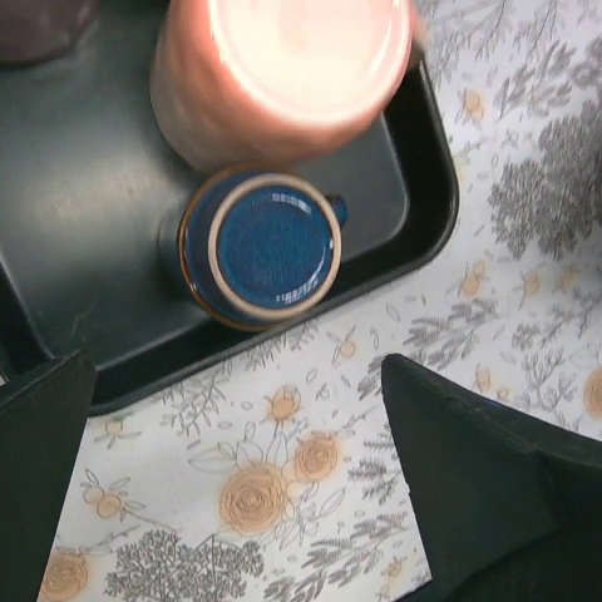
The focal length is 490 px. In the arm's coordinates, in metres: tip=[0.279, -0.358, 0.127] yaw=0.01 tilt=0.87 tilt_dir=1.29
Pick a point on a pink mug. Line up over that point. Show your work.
Pink mug: pixel (282, 62)
Going straight down, the gripper lands at: (172, 329)
Gap right in the picture ≈ 0.018 m
Gap up in the picture ≈ 0.095 m
Picture right, in the arm's axes = (cos(yaw), sin(yaw)) = (cos(0.01), sin(0.01)) = (1.000, 0.010)
Picture up, in the arm's axes = (-sin(yaw), cos(yaw)) = (-0.010, 1.000)
Move = gap right × picture right + gap up × picture up = 0.018 × (1.000, 0.010) + 0.095 × (-0.010, 1.000) = (0.017, 0.095) m
Goal = tip + move = (0.279, -0.358) + (0.017, 0.095) = (0.296, -0.263) m
Distance to move = √(0.017² + 0.095²) = 0.097 m
Lined up to begin with (within 0.02 m)? 0.097 ≥ 0.02, so no
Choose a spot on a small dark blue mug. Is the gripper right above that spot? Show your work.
Small dark blue mug: pixel (261, 245)
Going straight down, the gripper lands at: (172, 329)
Gap right in the picture ≈ 0.016 m
Gap up in the picture ≈ 0.038 m
Picture right, in the arm's axes = (cos(yaw), sin(yaw)) = (cos(0.01), sin(0.01)) = (1.000, 0.010)
Picture up, in the arm's axes = (-sin(yaw), cos(yaw)) = (-0.010, 1.000)
Move = gap right × picture right + gap up × picture up = 0.016 × (1.000, 0.010) + 0.038 × (-0.010, 1.000) = (0.016, 0.038) m
Goal = tip + move = (0.279, -0.358) + (0.016, 0.038) = (0.295, -0.320) m
Distance to move = √(0.016² + 0.038²) = 0.041 m
Lined up (within 0.02 m)? 0.041 ≥ 0.02, so no
